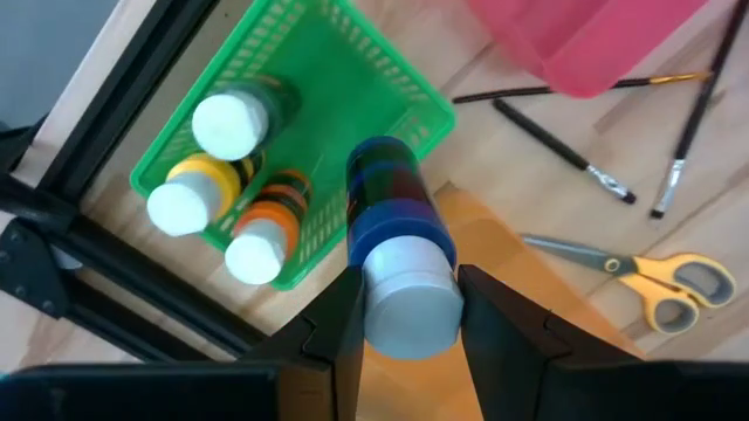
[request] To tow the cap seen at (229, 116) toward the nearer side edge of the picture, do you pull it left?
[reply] yes
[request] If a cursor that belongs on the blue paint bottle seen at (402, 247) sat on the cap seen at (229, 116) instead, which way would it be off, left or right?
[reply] left
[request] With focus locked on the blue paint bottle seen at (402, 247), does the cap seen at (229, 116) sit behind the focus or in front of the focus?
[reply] behind the focus
